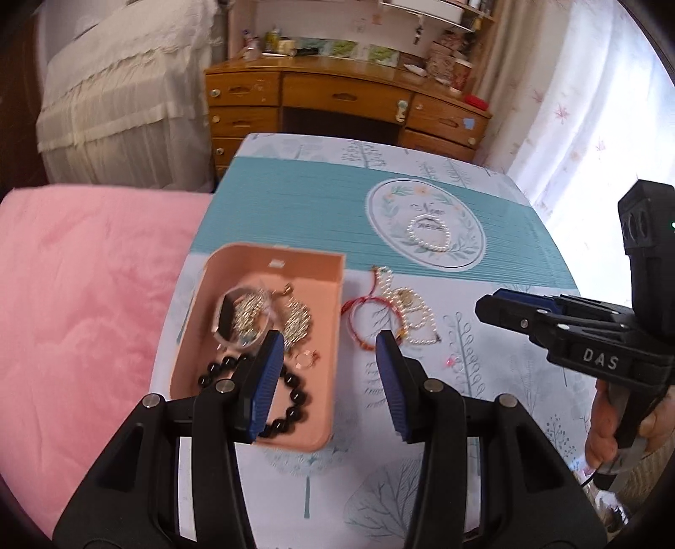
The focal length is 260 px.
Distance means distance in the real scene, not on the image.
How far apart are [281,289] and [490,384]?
262 mm

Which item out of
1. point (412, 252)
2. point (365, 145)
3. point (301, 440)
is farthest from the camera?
point (365, 145)

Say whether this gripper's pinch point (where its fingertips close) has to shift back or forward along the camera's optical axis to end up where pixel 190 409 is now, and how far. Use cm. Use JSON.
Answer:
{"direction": "back", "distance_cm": 6.8}

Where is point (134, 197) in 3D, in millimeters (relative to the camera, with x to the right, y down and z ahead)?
(-524, -181, 529)

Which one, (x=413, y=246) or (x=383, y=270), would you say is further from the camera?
(x=413, y=246)

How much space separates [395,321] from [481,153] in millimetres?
1032

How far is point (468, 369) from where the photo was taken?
0.796 feet

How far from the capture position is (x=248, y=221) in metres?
0.337

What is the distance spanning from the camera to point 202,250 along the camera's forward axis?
300mm

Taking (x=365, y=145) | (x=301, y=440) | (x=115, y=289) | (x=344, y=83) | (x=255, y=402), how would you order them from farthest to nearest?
(x=344, y=83) → (x=365, y=145) → (x=115, y=289) → (x=301, y=440) → (x=255, y=402)

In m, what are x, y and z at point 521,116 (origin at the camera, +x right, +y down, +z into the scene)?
(0.680, -0.533, 0.623)

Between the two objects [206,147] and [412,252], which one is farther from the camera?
[206,147]

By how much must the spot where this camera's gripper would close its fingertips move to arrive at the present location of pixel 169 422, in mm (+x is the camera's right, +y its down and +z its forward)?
(-49, 13, -73)

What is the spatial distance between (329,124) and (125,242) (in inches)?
34.39

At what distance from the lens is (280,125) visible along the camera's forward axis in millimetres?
979

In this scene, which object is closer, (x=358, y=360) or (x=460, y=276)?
(x=358, y=360)

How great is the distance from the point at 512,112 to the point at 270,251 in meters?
1.027

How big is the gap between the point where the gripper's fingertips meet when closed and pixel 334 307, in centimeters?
13.9

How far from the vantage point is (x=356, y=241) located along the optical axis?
33.6 cm

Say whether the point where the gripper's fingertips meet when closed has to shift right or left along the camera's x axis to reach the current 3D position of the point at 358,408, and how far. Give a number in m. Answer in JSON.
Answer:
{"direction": "right", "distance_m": 0.025}

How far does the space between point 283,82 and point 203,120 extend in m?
0.455

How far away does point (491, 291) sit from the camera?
0.313m

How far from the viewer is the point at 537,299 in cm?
14.3

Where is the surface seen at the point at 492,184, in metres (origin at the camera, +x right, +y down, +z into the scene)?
(0.384, -0.192, 0.510)

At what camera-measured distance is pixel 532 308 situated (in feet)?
0.396

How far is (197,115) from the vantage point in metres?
0.949

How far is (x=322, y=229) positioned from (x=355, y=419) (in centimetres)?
23.4
